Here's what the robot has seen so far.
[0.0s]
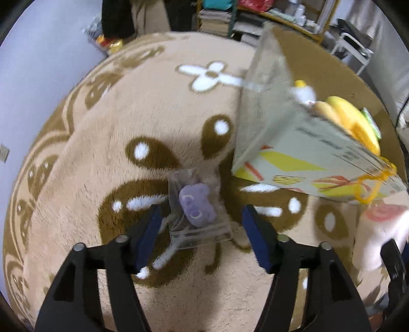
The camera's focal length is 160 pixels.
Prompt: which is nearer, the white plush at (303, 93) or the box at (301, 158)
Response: box

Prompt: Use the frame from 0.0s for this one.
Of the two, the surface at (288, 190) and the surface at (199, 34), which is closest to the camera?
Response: surface at (288, 190)

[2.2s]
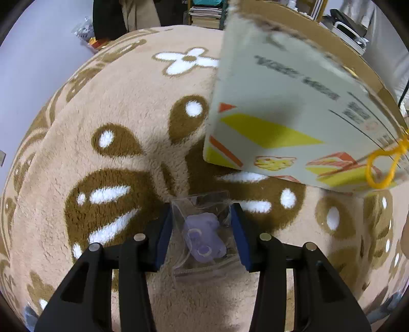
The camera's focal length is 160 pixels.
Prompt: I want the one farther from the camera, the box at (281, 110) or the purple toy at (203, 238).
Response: purple toy

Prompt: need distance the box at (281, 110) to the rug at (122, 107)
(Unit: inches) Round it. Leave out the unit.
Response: 6

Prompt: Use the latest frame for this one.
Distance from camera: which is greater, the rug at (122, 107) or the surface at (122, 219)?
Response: rug at (122, 107)

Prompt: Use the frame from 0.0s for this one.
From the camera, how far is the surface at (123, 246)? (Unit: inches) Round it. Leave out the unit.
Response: 3

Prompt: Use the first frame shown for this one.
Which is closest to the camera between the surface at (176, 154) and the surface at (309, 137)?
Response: surface at (309, 137)

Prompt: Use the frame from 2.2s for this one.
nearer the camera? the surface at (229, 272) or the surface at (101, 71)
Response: surface at (229, 272)

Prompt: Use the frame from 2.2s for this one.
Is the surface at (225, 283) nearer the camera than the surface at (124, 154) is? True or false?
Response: True

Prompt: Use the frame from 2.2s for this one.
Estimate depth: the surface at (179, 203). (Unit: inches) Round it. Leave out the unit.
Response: 5

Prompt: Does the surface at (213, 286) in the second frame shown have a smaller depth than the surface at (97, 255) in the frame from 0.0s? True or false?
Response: False

